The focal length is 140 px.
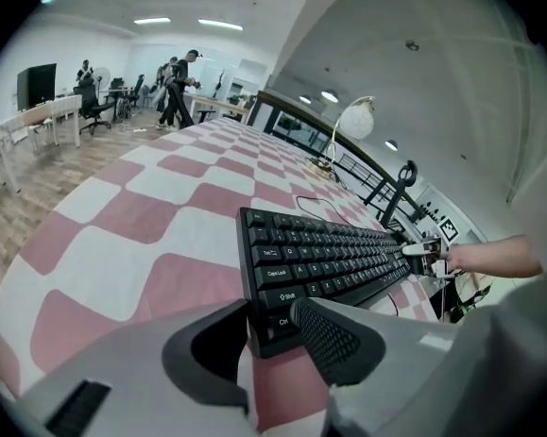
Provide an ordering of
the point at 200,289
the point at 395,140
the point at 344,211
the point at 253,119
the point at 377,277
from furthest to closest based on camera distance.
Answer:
the point at 395,140 > the point at 253,119 > the point at 344,211 > the point at 377,277 > the point at 200,289

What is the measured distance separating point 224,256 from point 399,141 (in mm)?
6598

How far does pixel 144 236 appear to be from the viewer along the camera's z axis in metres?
0.113

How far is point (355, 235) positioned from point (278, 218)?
0.132m

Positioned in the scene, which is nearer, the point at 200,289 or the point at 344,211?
the point at 200,289

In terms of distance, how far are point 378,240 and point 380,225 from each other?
391 mm

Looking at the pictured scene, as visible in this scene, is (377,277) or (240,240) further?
(377,277)

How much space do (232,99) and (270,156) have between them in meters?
5.712

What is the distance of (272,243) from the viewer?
12.7 cm

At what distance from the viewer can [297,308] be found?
95 millimetres

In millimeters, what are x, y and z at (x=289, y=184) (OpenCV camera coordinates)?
(42, -89, 368)

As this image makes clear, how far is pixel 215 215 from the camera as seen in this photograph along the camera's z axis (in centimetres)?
17.6

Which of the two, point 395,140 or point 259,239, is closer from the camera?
point 259,239

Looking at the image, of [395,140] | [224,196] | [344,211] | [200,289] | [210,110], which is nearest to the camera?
[200,289]

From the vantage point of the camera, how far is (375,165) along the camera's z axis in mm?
1205

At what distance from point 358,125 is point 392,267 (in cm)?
53.9

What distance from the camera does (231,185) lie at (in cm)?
24.5

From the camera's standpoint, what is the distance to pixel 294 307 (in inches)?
3.82

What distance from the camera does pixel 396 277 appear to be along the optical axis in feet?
0.583

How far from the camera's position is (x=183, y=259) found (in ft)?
0.389

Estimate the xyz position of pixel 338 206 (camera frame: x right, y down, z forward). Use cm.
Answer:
(20.3, -4.0, 42.3)

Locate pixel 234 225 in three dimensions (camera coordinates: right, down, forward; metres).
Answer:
(-0.050, 0.008, 0.180)

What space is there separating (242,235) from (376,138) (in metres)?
6.824
